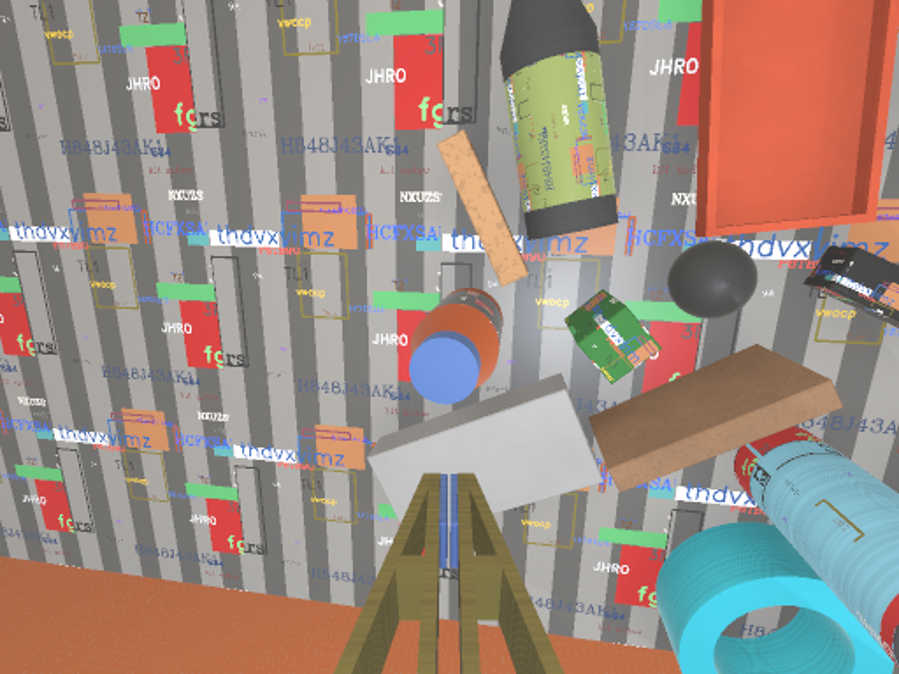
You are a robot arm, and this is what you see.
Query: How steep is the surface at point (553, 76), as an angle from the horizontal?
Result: 4 degrees
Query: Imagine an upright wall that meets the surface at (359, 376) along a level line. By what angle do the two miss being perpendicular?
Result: 0 degrees
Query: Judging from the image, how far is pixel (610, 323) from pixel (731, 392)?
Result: 8.3 centimetres
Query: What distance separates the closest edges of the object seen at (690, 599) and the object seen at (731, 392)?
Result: 9.4 centimetres
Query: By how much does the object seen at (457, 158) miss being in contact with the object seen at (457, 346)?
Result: 1.4 centimetres
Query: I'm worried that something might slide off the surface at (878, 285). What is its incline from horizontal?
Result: 0 degrees
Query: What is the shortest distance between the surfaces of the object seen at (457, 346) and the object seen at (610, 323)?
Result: 3.8 centimetres
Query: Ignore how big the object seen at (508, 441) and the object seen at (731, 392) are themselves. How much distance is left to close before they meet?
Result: 0.5 centimetres
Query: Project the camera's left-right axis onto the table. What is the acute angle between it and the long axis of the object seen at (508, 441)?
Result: 24 degrees
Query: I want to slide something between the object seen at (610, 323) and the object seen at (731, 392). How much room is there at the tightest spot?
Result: 4.0 centimetres
